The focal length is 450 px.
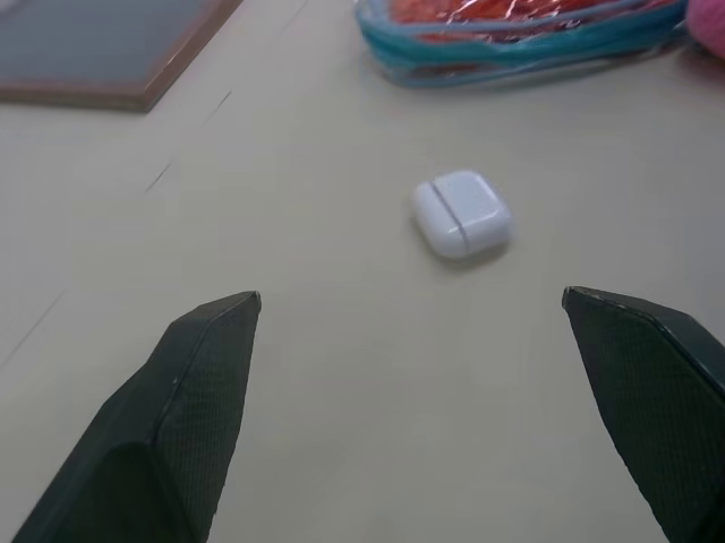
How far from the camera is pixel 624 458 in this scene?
7.7 centimetres

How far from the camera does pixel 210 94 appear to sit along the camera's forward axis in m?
0.371

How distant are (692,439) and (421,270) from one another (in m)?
0.164

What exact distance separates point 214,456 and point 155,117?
364 millimetres

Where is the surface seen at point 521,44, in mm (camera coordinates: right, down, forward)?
(104, -150, 290)

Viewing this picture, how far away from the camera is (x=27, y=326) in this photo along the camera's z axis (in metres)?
0.257

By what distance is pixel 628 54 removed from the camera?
0.304m

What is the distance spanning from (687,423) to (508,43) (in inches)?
11.47

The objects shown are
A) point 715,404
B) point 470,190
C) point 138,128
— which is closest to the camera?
point 715,404

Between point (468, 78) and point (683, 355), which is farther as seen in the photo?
point (468, 78)

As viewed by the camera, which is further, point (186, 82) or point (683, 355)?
point (186, 82)

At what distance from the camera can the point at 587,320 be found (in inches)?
3.61

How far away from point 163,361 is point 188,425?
0.034 ft

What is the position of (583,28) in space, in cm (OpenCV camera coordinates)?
(14.1, -15.6, 28.0)

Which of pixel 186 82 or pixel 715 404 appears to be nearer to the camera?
pixel 715 404

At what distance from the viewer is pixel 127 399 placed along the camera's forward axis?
0.061 metres

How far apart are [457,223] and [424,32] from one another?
16.0cm

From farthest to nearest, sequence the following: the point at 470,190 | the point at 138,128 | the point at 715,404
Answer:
the point at 138,128 → the point at 470,190 → the point at 715,404

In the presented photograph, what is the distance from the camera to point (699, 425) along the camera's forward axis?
6.2 centimetres

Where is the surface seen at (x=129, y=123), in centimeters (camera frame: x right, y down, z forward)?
(-19.2, -12.4, 36.5)

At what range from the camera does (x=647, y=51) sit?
30.3cm

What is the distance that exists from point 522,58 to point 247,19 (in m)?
0.284

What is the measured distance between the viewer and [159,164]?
32.5 centimetres
